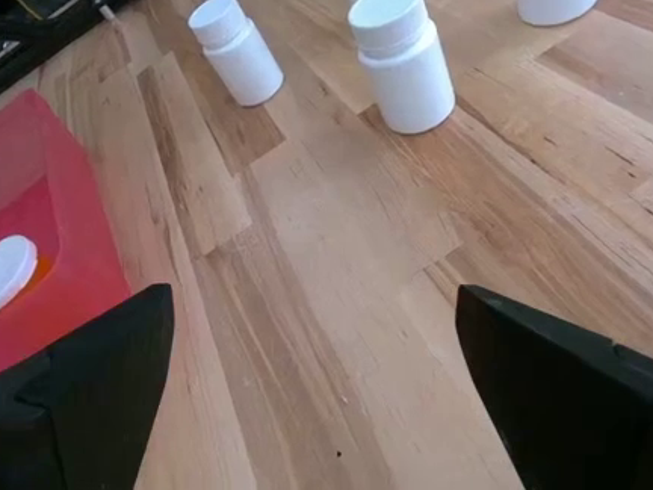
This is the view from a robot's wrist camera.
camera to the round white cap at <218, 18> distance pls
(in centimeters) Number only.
31.3
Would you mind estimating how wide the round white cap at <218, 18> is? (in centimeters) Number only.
3.4
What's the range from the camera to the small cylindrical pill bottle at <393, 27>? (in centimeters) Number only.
22.5
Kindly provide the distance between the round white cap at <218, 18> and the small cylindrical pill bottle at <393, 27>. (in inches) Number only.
5.2
